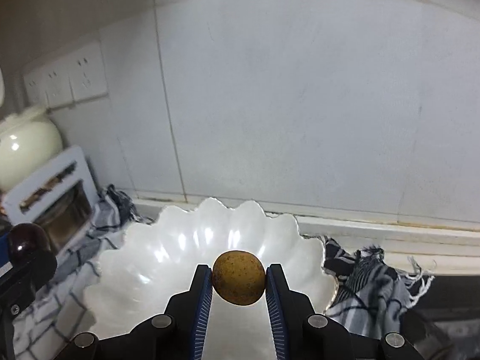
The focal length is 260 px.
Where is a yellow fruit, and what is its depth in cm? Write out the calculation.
Position in the image: (238, 274)
Endpoints: (238, 250), (238, 305)
Size in pixels = 305 - 250 = 55 px
Physical size: about 2.6 cm
Distance = focal length * physical size / size in pixels = 260 * 2.6 / 55 = 12.3 cm
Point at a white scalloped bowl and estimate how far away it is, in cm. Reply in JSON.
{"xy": [155, 262], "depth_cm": 34.7}
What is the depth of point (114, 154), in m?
0.418
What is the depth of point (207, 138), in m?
0.356
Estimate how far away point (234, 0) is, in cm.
23.8
